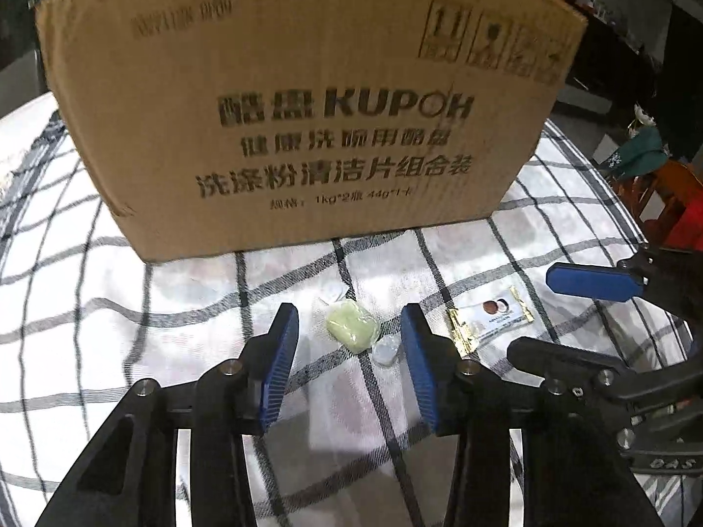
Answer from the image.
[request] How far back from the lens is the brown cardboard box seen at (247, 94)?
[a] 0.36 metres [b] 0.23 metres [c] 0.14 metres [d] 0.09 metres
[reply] d
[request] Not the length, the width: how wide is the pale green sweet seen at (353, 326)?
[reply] 0.02 metres
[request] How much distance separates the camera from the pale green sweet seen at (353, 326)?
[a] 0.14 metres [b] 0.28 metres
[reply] a
